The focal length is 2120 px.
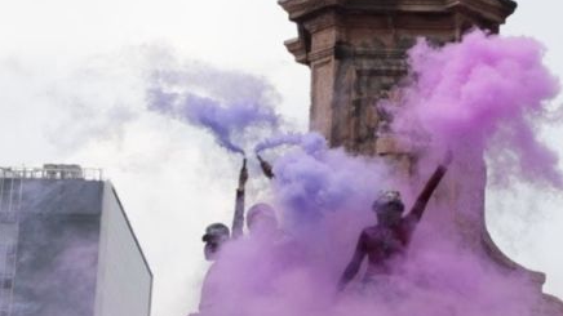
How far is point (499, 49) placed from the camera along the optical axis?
23.9 meters

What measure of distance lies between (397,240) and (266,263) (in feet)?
5.45

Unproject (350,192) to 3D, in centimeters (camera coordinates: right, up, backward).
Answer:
(77, -39, -2375)

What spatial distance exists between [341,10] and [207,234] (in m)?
3.67

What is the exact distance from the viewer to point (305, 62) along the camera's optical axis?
26.3 meters

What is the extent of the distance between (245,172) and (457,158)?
8.05ft

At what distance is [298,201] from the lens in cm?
2360

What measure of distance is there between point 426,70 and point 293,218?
96.7 inches

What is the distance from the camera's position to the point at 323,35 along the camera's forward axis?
2568 cm

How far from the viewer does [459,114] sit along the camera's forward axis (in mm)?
23856

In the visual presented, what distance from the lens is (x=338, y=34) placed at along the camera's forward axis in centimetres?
2553

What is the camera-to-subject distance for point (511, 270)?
24055 mm

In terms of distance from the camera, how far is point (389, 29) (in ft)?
83.8

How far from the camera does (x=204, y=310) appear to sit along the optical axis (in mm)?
23404

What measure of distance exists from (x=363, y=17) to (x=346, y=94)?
3.26 feet

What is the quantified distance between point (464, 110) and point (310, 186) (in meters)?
1.95

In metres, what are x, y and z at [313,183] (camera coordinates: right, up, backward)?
(0.35, -0.29, -23.61)

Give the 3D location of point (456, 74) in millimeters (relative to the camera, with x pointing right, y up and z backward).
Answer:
(1989, 954, -24034)
